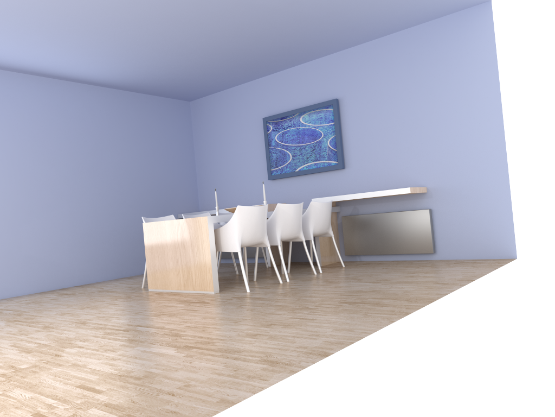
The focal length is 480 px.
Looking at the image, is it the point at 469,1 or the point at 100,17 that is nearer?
the point at 100,17

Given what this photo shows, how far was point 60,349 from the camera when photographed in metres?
2.80

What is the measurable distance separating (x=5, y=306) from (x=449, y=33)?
5.51m

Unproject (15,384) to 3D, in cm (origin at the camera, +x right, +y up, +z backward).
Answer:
(-119, -80, -219)

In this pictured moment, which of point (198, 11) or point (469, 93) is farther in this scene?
point (469, 93)

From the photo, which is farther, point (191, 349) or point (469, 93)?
point (469, 93)

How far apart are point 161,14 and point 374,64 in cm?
262

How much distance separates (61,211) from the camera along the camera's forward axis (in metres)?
6.16

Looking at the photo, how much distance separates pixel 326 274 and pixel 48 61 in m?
4.03

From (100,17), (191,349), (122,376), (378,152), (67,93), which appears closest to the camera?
(122,376)

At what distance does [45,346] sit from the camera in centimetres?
292

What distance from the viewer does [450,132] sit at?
5.34 m

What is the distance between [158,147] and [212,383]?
19.4 ft

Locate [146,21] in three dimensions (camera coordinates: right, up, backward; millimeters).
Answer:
(-1301, 1850, -4777)

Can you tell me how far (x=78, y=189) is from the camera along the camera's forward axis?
6368 mm

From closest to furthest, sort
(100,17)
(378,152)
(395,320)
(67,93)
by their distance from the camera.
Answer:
(395,320) → (100,17) → (378,152) → (67,93)

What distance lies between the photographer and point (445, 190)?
5.40 metres

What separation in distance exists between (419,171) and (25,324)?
426 centimetres

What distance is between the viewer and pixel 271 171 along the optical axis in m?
6.88

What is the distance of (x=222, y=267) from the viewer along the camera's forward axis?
271 inches

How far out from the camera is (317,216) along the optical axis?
5.41 meters

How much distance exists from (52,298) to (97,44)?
9.13ft

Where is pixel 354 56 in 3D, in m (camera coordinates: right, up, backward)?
(0.97, 1.91, -6.05)
